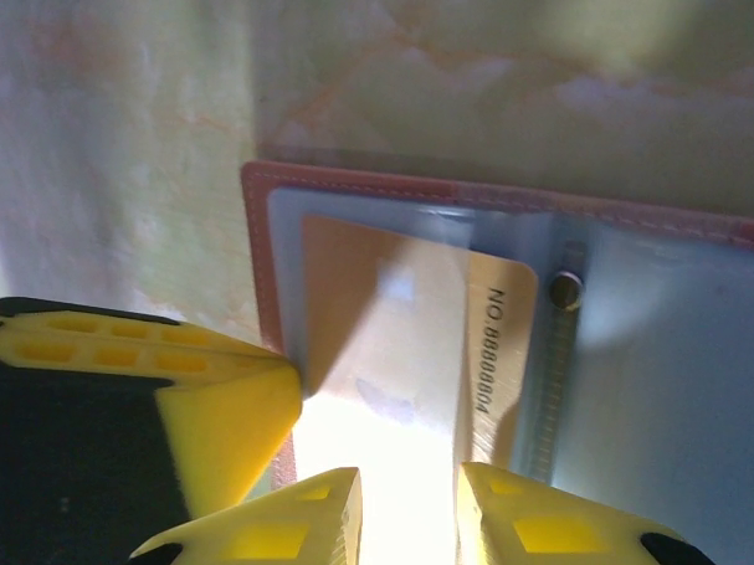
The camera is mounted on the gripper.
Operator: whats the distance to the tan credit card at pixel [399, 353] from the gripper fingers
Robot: About 2.8 centimetres from the tan credit card at pixel [399, 353].
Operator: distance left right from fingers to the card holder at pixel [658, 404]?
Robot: I'd say 4.2 centimetres right.
